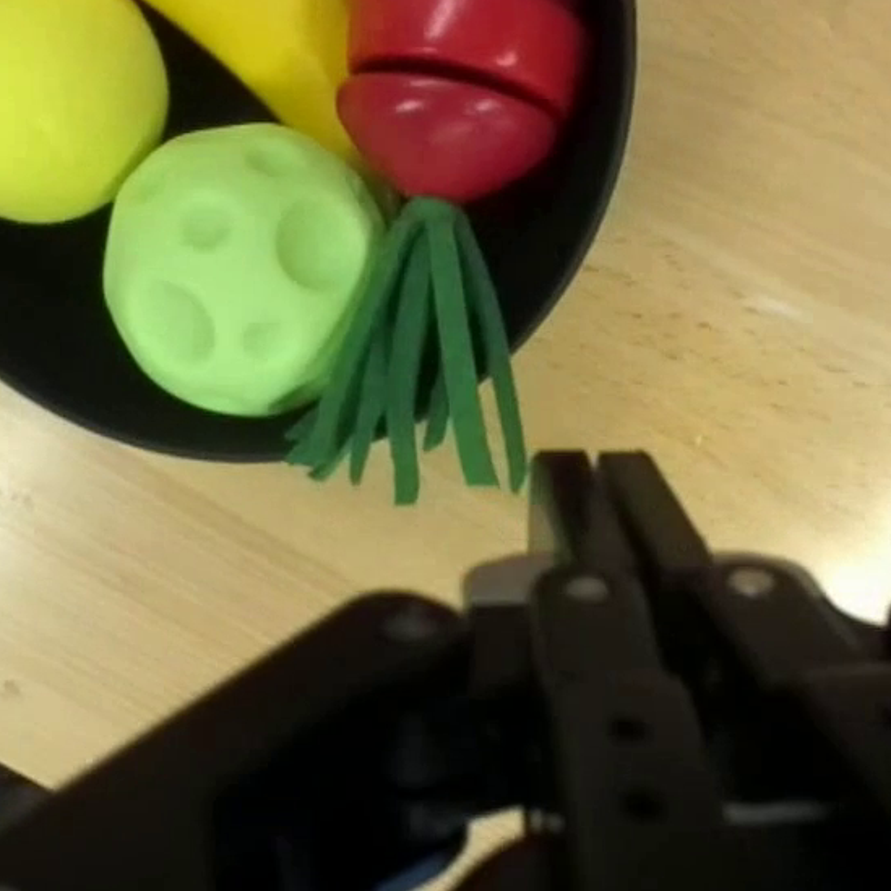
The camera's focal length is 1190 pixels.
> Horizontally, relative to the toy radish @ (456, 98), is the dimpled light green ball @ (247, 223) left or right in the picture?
left
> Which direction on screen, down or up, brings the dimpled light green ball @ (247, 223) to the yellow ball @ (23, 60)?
up
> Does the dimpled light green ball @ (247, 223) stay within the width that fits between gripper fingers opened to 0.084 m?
yes
